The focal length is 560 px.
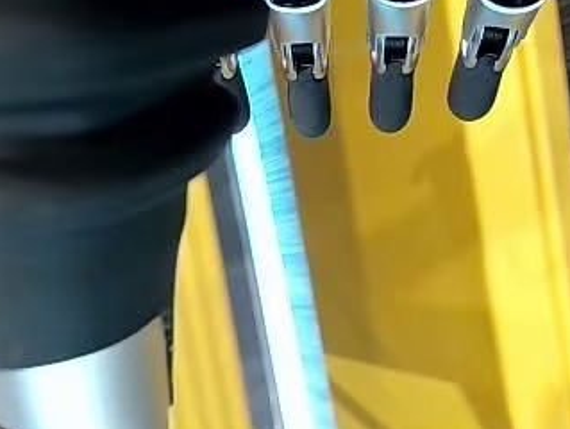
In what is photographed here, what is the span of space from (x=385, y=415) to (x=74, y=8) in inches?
26.36

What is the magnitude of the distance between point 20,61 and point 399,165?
1.712ft

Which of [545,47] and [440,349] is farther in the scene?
[440,349]

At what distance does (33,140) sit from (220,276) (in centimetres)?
22.9

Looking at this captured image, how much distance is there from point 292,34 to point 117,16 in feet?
0.333

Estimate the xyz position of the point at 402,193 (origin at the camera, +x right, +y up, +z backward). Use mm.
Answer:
(119, 21, -554)

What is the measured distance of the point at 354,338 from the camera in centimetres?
68.4

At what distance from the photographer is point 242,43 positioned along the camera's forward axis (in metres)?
0.065

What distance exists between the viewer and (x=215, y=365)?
278 mm

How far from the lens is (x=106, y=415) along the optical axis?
0.076 meters

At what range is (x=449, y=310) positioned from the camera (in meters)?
0.525

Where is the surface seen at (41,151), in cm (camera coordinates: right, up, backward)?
(-2.2, 0.6, -5.6)

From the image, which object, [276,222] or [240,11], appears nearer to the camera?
[240,11]

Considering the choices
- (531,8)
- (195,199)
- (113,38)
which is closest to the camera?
(113,38)

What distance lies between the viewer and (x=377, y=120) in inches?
7.14

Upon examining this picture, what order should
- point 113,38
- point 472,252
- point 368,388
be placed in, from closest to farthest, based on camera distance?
1. point 113,38
2. point 472,252
3. point 368,388

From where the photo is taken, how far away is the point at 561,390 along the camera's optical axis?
16.82 inches

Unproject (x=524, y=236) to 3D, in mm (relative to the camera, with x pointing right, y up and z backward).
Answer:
(192, -18, -431)

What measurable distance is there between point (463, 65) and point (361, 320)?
540 mm

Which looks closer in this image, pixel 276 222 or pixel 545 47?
pixel 545 47

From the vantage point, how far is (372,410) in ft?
2.207

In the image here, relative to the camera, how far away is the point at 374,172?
0.592 meters

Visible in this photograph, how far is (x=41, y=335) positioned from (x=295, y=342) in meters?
0.952
